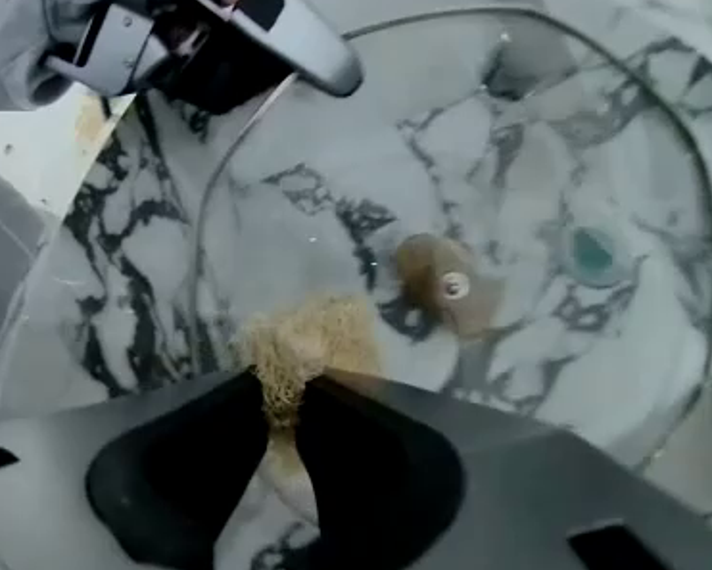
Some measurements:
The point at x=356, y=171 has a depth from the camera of 27.1 cm.
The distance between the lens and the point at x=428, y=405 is 8.5 cm.
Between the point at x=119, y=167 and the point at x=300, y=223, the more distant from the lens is the point at x=300, y=223.
